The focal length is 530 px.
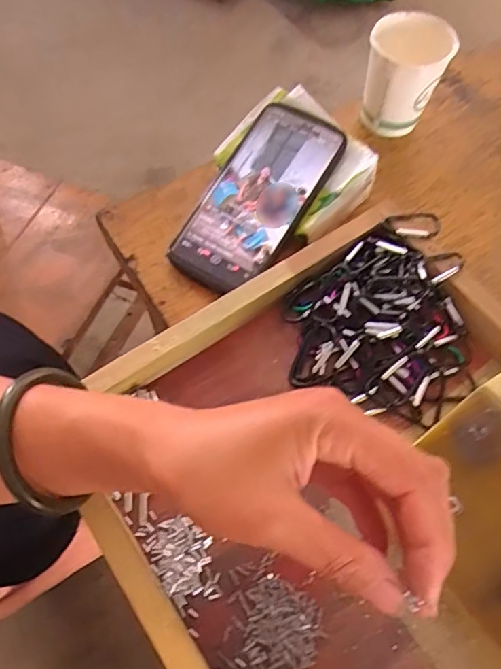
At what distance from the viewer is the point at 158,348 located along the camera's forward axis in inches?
13.45

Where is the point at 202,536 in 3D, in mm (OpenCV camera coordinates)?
(-28, 119, 313)

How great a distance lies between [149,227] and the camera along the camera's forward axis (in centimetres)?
43.9

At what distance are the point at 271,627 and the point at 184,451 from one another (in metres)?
0.141

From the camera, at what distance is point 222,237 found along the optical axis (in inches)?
16.35

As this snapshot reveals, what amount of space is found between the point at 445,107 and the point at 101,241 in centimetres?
42.3

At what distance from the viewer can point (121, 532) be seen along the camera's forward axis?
0.289 metres

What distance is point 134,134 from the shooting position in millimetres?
1318

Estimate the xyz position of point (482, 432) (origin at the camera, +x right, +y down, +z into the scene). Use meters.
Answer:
(0.120, 0.050, 0.274)

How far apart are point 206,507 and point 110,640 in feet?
2.142

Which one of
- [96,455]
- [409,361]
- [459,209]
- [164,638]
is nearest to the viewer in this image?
[96,455]

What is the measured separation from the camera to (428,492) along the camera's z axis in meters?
0.201

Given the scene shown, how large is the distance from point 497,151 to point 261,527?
1.492 feet

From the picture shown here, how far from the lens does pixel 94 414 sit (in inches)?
9.34

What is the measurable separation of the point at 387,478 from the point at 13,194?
0.676 m

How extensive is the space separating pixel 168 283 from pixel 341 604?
0.823ft

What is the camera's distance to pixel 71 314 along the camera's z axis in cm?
63.1

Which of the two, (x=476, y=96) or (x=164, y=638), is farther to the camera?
(x=476, y=96)

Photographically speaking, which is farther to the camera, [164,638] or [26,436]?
[164,638]

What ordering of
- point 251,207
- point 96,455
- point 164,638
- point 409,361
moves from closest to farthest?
1. point 96,455
2. point 164,638
3. point 409,361
4. point 251,207

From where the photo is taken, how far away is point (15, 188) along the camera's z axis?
28.16 inches

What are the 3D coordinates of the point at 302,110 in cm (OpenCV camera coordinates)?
(4.4, -18.8, 44.5)

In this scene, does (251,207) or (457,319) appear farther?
(251,207)
